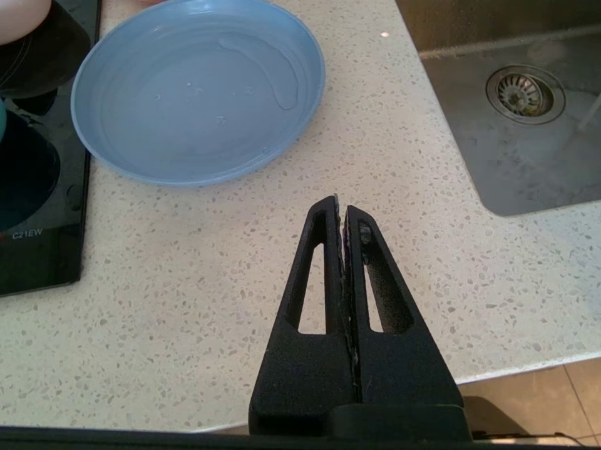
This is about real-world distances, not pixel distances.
spatial distance point (456, 179) to point (491, 339):
0.118 meters
camera-to-point (491, 339) distance:
0.252 meters
depth reading for point (133, 219):
0.302 meters
point (82, 97) z distance from camera:
0.328 meters
viewer distance to point (352, 120):
0.334 meters
point (18, 234) distance to camera:
0.297 meters
point (419, 109) → point (18, 234) length:
0.327 meters
